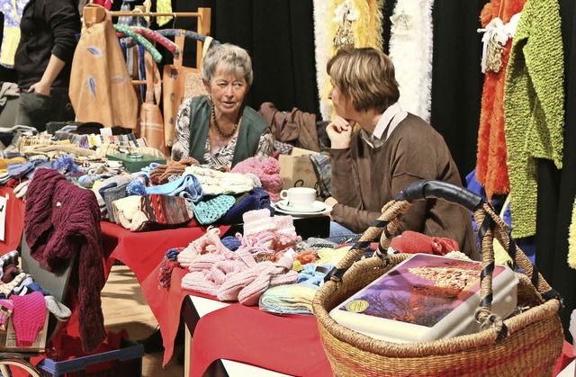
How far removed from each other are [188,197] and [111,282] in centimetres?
213

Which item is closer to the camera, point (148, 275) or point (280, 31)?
point (148, 275)

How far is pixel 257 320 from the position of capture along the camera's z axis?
1.49 metres

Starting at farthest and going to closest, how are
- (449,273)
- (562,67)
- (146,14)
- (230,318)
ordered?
1. (146,14)
2. (562,67)
3. (230,318)
4. (449,273)

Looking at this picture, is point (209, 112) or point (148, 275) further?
point (209, 112)

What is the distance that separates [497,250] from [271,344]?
5.75ft

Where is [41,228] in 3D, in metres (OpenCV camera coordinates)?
(-0.78, 0.12, 2.20)

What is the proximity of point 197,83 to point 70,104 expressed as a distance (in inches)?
36.5

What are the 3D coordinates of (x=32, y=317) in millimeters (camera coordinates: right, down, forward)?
(-758, 382, 2076)

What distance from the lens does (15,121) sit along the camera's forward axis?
15.2ft

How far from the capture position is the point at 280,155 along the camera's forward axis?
3.96m

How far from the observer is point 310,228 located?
238 centimetres

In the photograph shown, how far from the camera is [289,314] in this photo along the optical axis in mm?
1512

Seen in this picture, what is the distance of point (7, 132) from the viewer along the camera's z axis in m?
3.70

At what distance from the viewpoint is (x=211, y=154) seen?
3.55 metres

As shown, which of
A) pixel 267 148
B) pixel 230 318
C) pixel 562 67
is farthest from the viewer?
pixel 267 148

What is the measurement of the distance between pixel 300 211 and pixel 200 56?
3.16m

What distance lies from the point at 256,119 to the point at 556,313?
8.79 feet

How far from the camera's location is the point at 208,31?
17.5ft

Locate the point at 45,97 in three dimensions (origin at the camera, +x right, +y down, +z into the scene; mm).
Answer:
(-1633, -612, 4707)

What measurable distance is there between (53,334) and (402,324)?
58.3 inches

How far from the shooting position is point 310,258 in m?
1.84

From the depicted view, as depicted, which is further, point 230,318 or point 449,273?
point 230,318
